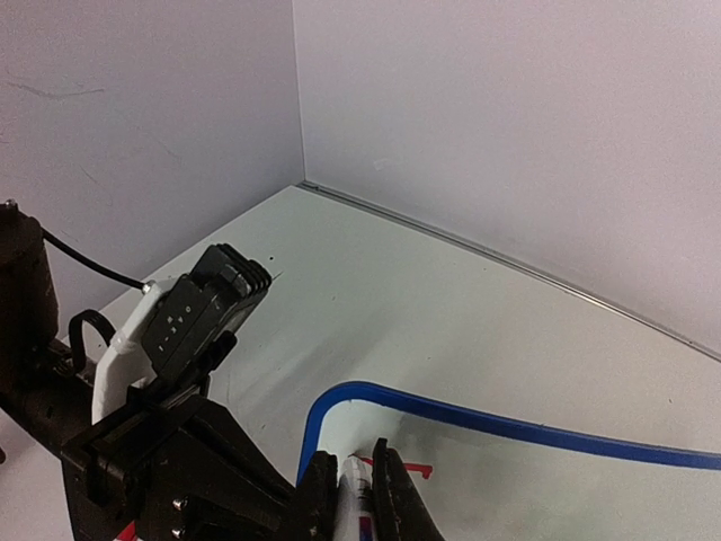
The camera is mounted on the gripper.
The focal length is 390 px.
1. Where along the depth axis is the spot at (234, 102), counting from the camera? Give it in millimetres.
515
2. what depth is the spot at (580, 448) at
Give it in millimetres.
110
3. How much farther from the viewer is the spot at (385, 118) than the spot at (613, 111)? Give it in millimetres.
200
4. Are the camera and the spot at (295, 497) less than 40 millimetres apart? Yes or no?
No.
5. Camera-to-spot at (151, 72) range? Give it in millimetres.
392
